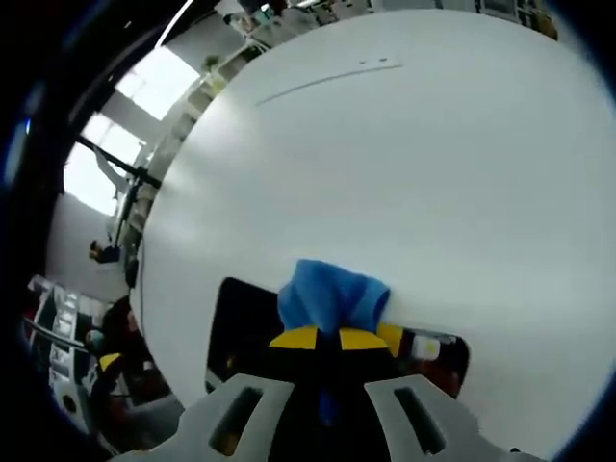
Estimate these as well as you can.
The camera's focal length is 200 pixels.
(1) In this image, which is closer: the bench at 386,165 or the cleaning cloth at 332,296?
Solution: cleaning cloth
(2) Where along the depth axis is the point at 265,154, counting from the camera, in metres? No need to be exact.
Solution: 0.25
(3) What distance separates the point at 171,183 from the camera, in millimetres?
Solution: 463
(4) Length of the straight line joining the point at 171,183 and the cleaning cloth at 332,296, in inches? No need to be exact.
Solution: 24
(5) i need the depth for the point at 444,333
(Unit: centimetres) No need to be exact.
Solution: 10
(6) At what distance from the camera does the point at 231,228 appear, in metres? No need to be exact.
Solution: 0.23
